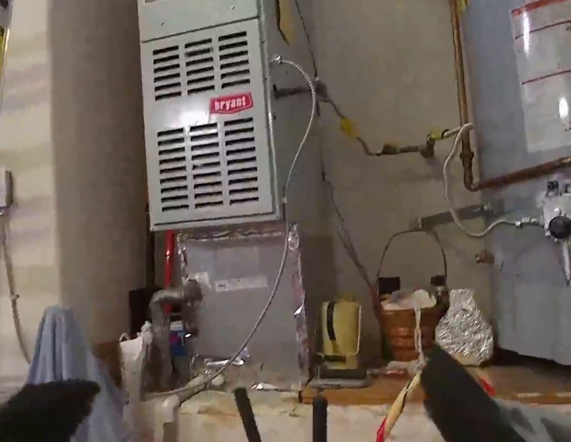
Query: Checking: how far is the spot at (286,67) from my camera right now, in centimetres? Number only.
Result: 142.4
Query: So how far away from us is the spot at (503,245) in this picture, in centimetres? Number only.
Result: 144.5
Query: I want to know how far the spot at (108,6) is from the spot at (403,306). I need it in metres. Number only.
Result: 1.353
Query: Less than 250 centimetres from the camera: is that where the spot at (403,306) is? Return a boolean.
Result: True
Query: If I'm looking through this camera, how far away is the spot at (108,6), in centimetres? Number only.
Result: 175.1
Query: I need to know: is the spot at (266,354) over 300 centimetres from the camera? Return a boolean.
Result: False
